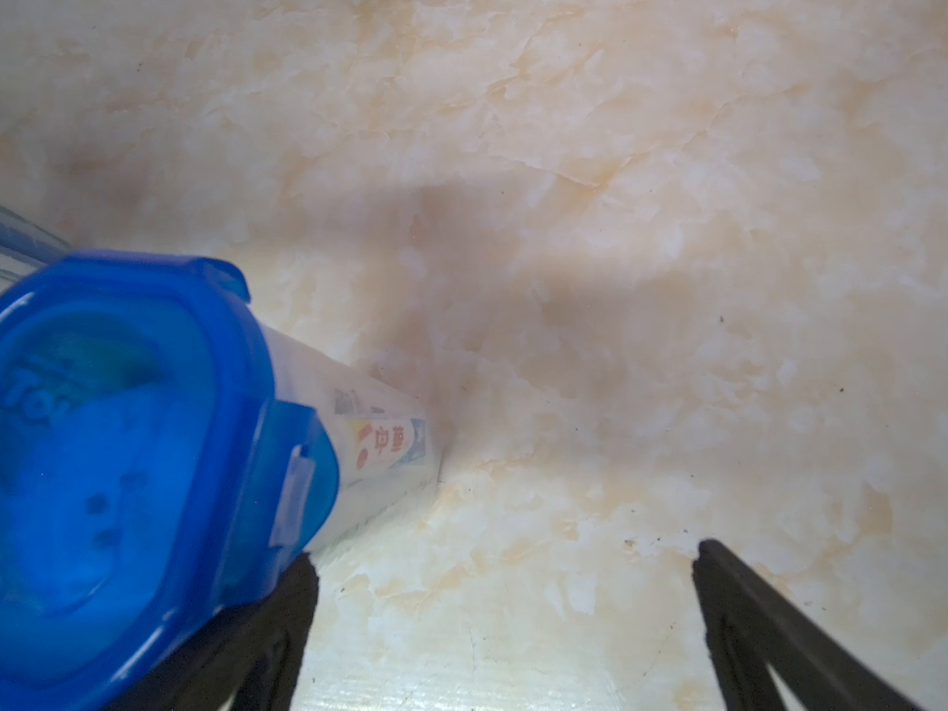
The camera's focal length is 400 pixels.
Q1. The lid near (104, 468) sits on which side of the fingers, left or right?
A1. left

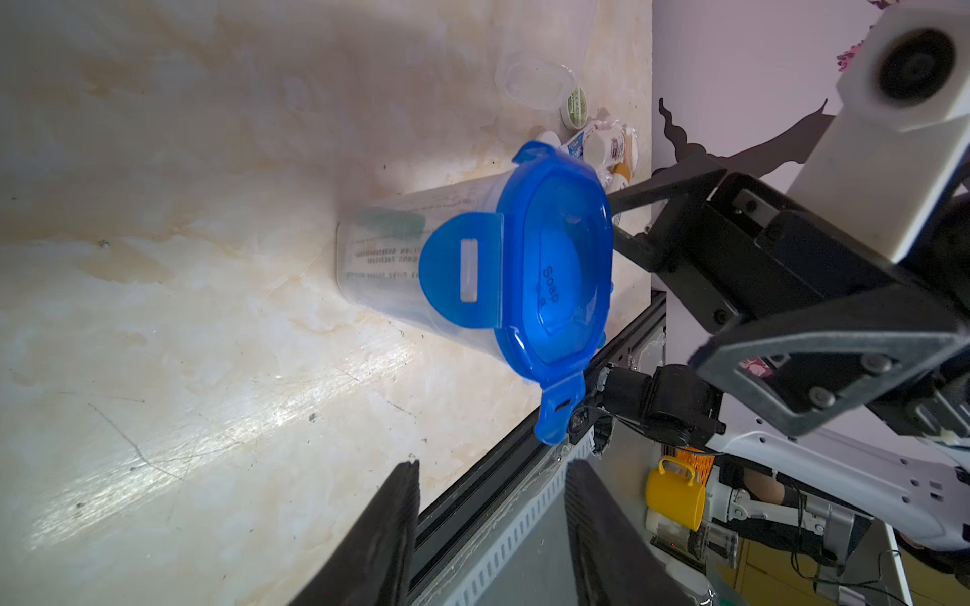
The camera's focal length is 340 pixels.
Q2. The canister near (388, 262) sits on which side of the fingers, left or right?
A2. left

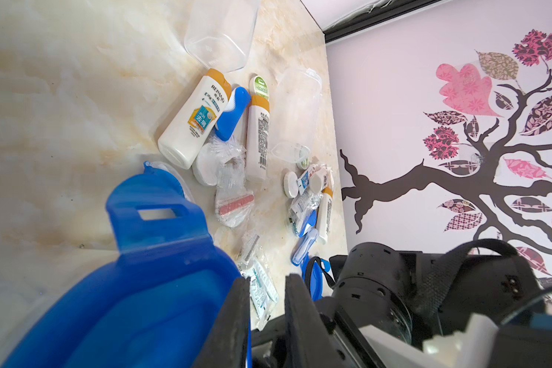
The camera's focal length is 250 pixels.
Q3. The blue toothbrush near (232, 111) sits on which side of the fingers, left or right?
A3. left

